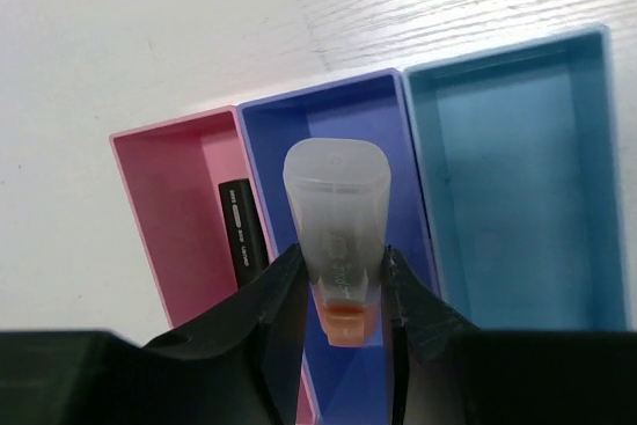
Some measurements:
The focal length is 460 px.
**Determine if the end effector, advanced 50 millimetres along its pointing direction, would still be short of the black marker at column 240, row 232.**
Yes

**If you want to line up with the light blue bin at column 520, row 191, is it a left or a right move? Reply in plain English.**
For the light blue bin at column 520, row 191, it's right.

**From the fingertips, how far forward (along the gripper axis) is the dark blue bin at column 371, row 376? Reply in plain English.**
Around 7 millimetres forward.

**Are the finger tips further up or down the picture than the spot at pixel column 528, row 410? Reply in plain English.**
In the picture, the finger tips appear further up.

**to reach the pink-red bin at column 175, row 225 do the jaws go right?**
No

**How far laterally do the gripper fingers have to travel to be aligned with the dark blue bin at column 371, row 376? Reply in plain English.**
Estimate: 11 millimetres right.

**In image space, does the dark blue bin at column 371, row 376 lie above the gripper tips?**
No.

